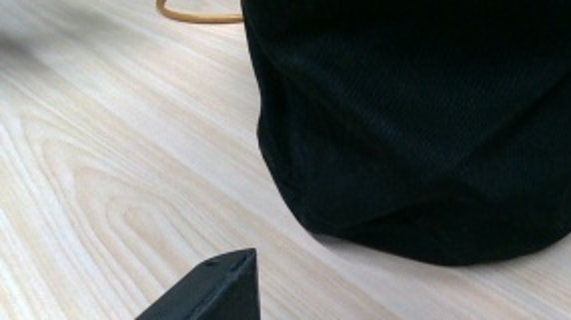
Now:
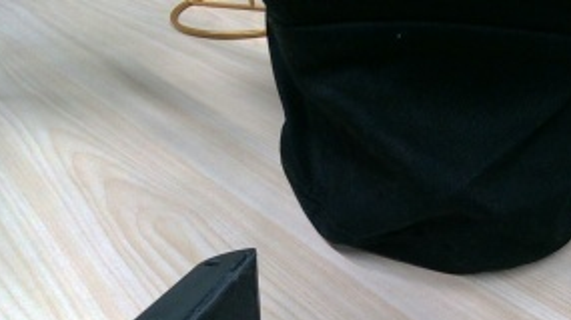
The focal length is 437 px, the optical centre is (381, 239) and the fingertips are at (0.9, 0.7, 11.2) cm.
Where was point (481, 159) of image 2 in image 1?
[473, 137]
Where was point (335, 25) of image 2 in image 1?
out of view
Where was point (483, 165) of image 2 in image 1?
[476, 143]
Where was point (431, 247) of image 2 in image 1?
[420, 236]
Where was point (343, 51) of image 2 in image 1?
[313, 13]
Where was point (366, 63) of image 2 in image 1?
[340, 28]
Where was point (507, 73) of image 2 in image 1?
[502, 37]
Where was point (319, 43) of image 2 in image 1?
[285, 4]
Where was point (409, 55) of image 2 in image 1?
[389, 17]
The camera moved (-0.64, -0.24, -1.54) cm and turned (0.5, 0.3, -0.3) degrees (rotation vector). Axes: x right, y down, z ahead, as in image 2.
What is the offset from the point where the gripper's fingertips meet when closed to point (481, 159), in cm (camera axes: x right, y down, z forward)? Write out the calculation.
Same point in image 1: (473, 137)
Lens distortion: small
With the camera's turn undone = (473, 137) rotated by (-0.5, -0.3, 0.3) degrees = (471, 142)
Shift in y = 142 − 159 = -17 px
Pixels from centre = 142 − 239 = -97 px
Depth = (focal length × move down − pixels from centre × move ahead) ÷ shift = (437 × (-0.24) − (-97) × (-1.54)) ÷ (-17) = (-104.88 − 149.38) ÷ (-17) = -254.26 ÷ (-17) = 15.0 cm
Right of the camera = (x − centre x) × depth ÷ focal length = (481 − 381) × 15.0 ÷ 437 = 3.4 cm
Down from the camera = (y − centre y) × depth ÷ focal length = (159 − 239) × 15.0 ÷ 437 = -2.7 cm
Offset = (right, down, depth) − fingertips = (3.4, -2.7, 15.0) − (0.9, 0.7, 11.2) = (2.5, -3.4, 3.8) cm
If I closed now, would that point be between the fingertips? no
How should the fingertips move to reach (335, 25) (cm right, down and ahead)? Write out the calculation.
Same point in image 1: out of view, so can't triangulate
Estimated depth ≈ 12.9 cm
Right of the camera = (x − centre x) × depth ÷ focal length = (335 − 381) × 12.9 ÷ 437 = -1.4 cm
Down from the camera = (y − centre y) × depth ÷ focal length = (25 − 239) × 12.9 ÷ 437 = -6.3 cm
Offset = (right, down, depth) − fingertips = (-1.4, -6.3, 12.9) − (0.9, 0.7, 11.2) = (-2.3, -7.0, 1.7) cm
If I closed now, would that point be between the fingertips? no
